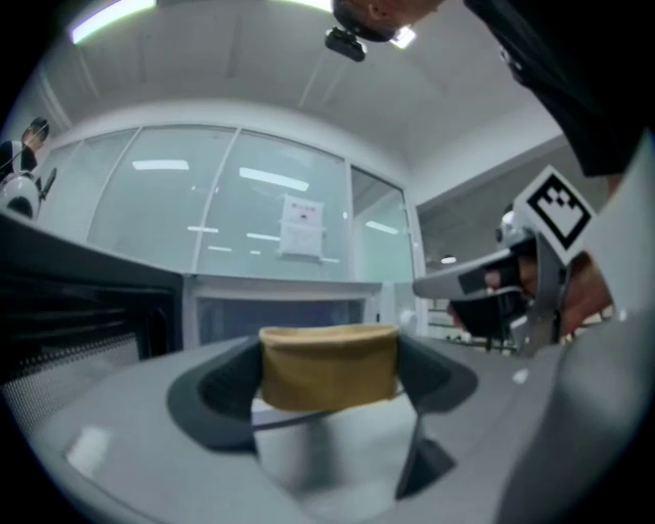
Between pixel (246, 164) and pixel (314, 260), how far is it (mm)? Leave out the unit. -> 951
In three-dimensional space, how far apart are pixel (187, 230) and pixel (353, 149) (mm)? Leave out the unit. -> 1813
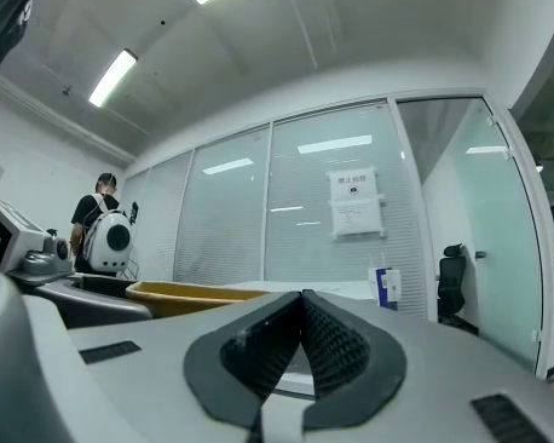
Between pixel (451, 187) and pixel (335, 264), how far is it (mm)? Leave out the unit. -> 1027
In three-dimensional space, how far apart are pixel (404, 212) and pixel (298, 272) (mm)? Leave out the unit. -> 803
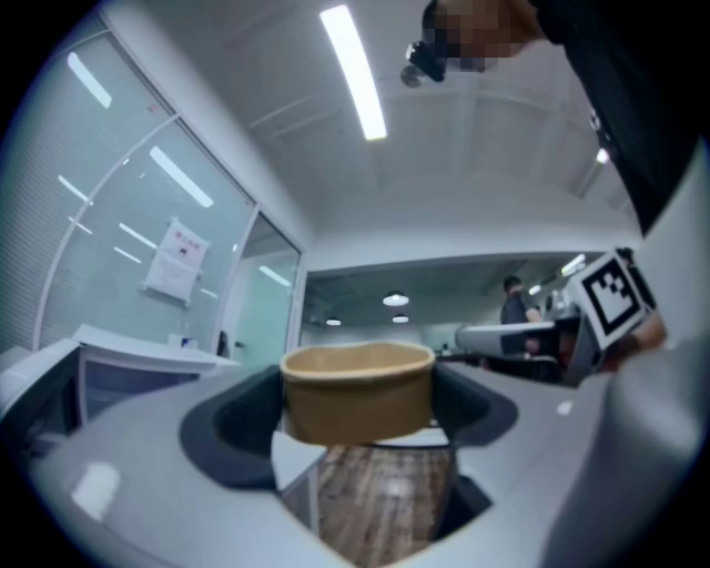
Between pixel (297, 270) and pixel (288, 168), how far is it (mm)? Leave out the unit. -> 1420
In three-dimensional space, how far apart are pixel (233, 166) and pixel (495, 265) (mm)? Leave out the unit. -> 6291
